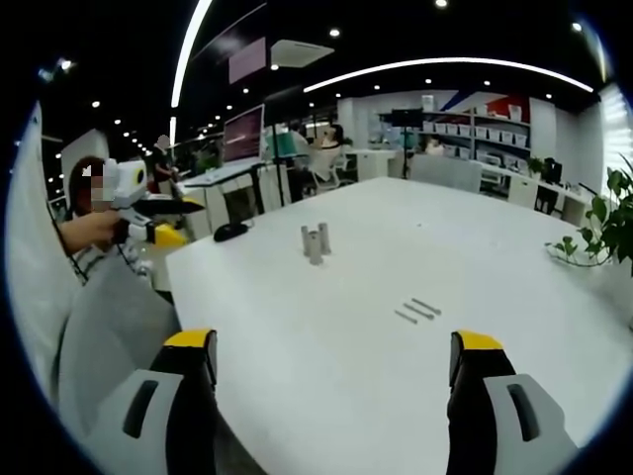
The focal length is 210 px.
> Please determine whether the spot at pixel 161,337 is closer to the camera than the spot at pixel 381,162.
Yes
> Give the depth of the spot at pixel 297,306 relative to the camera. I need it in meters.
0.31 meters
> Estimate how far from the lens the spot at pixel 367,103 is. I need it in meters.
5.13 meters
> Verify: the spot at pixel 388,98 has smaller depth from the camera than the spot at pixel 345,398.
No
> Give the depth of the spot at pixel 189,139 relative to the camera. I need it in meters.
4.13 meters
